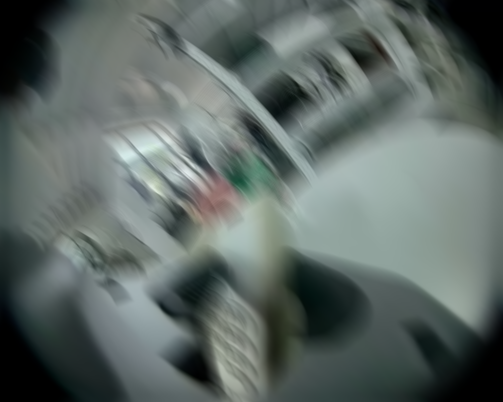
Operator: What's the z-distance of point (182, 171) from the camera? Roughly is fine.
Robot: approximately 4.9 meters
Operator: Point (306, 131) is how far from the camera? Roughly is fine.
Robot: approximately 0.5 meters
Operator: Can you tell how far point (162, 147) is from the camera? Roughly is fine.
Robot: approximately 4.6 meters
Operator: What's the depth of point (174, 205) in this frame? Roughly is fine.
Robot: approximately 3.2 meters
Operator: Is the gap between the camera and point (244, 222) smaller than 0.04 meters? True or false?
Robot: false
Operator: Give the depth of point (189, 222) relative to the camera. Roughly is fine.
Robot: approximately 3.2 meters
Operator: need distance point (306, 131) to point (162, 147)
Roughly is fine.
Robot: approximately 6.4 meters
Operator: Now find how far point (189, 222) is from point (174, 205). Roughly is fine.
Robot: approximately 0.7 meters
